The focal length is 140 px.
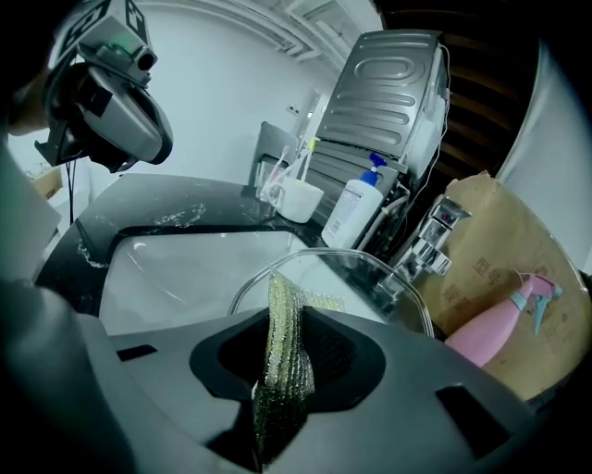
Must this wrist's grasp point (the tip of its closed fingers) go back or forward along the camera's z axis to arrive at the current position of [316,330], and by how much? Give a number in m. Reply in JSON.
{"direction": "back", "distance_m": 0.024}

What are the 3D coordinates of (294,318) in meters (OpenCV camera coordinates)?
(0.001, 0.061, 0.097)

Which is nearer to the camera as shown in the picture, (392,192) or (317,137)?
(392,192)

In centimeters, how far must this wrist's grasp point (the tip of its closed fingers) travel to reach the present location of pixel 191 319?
16.2

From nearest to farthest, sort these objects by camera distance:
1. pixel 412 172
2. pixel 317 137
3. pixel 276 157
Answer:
pixel 412 172 → pixel 317 137 → pixel 276 157

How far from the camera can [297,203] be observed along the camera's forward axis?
0.31 m

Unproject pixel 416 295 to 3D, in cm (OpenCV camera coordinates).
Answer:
(19.5, 9.3, 16.9)

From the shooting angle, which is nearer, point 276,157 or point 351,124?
point 351,124

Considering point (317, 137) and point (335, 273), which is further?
point (317, 137)

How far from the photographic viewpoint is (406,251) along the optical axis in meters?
0.20

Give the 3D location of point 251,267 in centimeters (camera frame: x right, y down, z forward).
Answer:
(-8.0, 5.7, 25.2)

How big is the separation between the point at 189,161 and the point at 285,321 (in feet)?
6.62

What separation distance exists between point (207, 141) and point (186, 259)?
73.98 inches

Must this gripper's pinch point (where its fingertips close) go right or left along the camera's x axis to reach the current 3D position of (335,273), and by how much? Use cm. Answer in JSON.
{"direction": "right", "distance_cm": 8.1}

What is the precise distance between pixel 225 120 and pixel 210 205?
72.74 inches

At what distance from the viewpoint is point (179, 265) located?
17.1cm

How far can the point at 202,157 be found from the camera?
4.600 ft

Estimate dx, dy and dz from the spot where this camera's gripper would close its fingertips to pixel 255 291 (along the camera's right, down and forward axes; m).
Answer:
(-0.058, 0.040, 0.120)

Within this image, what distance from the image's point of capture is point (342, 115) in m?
0.54

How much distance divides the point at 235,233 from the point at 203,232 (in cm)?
5.4

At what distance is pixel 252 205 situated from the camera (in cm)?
32.9

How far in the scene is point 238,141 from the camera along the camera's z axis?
5.066ft

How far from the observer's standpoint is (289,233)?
1.017 ft

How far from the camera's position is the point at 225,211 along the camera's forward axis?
0.820ft

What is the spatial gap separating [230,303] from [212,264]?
0.231 ft

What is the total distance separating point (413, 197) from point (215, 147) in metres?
2.04

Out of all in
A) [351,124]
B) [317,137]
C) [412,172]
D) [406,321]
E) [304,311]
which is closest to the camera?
[304,311]
